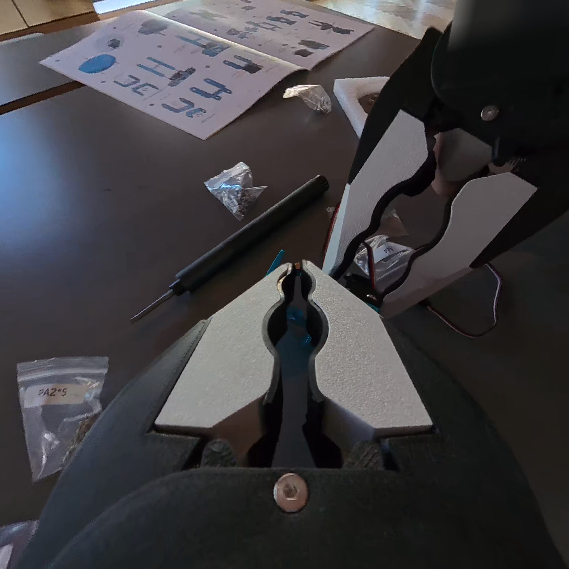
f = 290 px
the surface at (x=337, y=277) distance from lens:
0.168 meters
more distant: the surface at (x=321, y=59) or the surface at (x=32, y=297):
the surface at (x=321, y=59)
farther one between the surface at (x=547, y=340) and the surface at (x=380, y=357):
the surface at (x=547, y=340)
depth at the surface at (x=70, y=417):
0.158 meters
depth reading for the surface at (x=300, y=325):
0.195 meters
